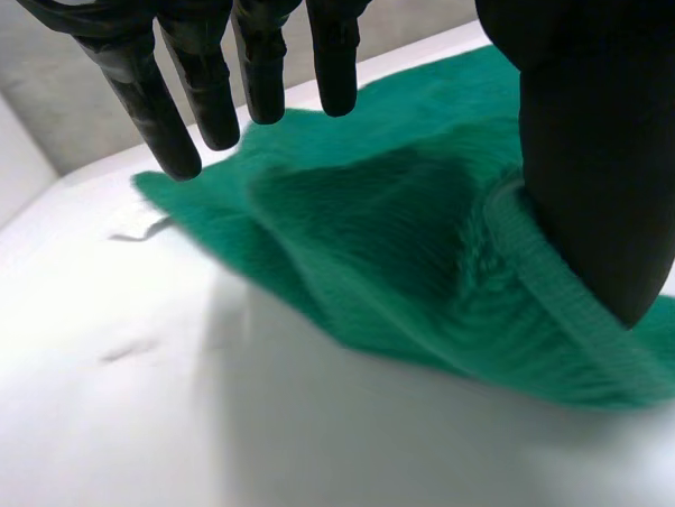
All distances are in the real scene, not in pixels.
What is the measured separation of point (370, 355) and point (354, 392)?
17 millimetres

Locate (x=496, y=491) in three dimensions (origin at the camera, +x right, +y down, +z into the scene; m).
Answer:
(0.041, 0.062, 0.112)

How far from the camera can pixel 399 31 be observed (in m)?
0.69

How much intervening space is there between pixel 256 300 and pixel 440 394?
99 millimetres

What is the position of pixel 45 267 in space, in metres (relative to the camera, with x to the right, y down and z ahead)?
(-0.226, 0.011, 0.343)

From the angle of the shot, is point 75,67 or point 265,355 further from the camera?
point 75,67

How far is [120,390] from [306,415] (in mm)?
87

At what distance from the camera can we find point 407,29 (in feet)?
2.27

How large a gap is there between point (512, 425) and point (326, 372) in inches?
2.52

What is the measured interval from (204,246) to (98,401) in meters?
0.11

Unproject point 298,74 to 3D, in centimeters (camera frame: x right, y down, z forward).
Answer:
(-6.1, -28.1, 69.7)

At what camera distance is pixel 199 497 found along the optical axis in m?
0.13

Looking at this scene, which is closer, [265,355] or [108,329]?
[265,355]

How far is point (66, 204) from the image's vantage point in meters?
0.51

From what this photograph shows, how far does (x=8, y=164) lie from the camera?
0.59 m

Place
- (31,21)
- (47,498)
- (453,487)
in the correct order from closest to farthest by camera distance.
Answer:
(453,487) → (47,498) → (31,21)

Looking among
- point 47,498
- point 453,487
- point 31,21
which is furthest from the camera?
point 31,21

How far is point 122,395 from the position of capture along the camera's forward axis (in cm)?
17.7

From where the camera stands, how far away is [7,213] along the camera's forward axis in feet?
1.81

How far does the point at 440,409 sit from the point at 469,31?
0.66m

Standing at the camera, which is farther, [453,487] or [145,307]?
[145,307]

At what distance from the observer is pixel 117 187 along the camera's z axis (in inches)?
19.37

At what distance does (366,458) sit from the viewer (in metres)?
0.13
